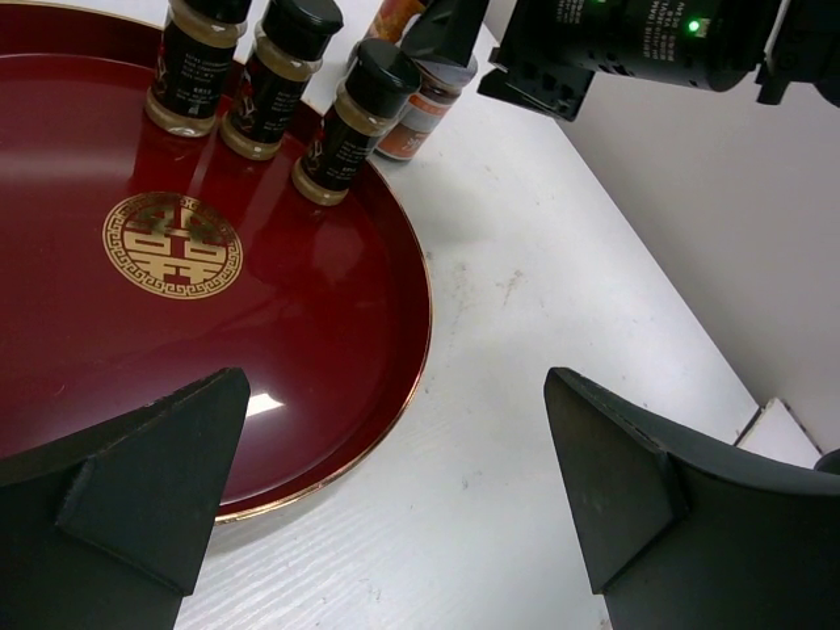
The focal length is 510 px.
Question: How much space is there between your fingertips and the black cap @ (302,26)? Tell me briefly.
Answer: The distance separating the black cap @ (302,26) from the fingertips is 21.3 cm.

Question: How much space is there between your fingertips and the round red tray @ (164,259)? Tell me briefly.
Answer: The distance separating the round red tray @ (164,259) from the fingertips is 17.7 cm.

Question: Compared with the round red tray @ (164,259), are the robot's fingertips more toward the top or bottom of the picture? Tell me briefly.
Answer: The robot's fingertips are nearer the bottom of the picture than the round red tray @ (164,259).

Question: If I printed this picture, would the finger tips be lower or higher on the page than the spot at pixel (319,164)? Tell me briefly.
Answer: The finger tips are lower in the picture.

